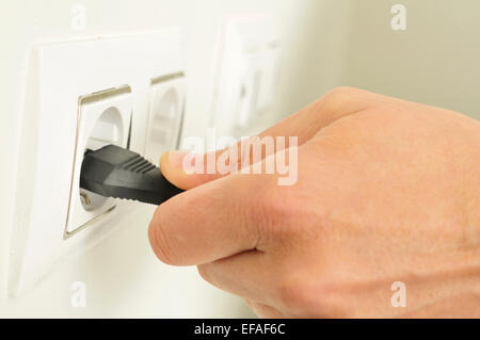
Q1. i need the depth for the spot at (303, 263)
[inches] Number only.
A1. 9.8

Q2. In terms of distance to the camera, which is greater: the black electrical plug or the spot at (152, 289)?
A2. spot at (152, 289)

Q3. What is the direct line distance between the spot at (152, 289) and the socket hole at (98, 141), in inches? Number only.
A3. 4.0

